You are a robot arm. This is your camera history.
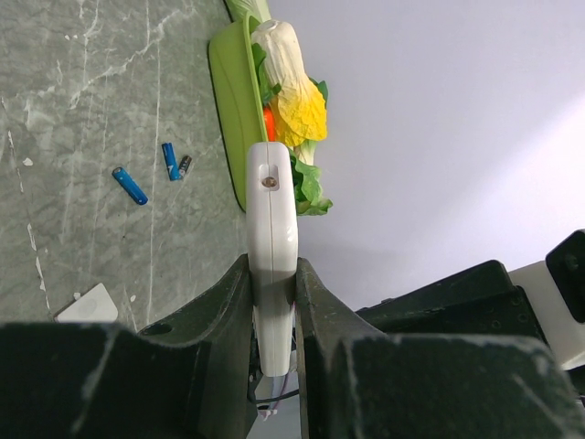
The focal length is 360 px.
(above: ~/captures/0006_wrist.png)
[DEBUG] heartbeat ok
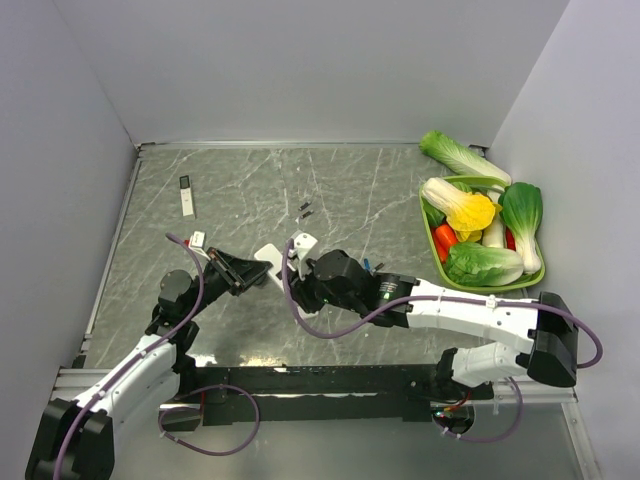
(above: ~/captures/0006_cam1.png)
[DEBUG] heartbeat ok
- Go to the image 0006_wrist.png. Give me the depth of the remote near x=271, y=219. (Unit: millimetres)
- The remote near x=271, y=219 sits 115 millimetres from the camera.
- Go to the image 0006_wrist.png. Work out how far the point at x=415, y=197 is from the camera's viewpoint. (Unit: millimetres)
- The camera sees the point at x=415, y=197 at a depth of 794 millimetres.
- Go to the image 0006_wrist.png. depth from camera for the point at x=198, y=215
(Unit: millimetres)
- The depth at the point at x=198, y=215 is 471 millimetres.
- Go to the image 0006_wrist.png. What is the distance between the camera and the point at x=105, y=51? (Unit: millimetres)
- The point at x=105, y=51 lies at roughly 334 millimetres from the camera.
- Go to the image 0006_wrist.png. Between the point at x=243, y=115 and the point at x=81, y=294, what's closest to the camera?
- From the camera's viewpoint, the closer of the point at x=243, y=115 and the point at x=81, y=294 is the point at x=81, y=294.
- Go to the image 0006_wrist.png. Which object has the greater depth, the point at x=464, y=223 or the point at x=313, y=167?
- When the point at x=464, y=223 and the point at x=313, y=167 are compared by camera distance, the farther is the point at x=464, y=223.
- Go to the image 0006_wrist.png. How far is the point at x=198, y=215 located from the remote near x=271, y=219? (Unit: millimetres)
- A straight line from the point at x=198, y=215 to the remote near x=271, y=219 would be 375 millimetres long.
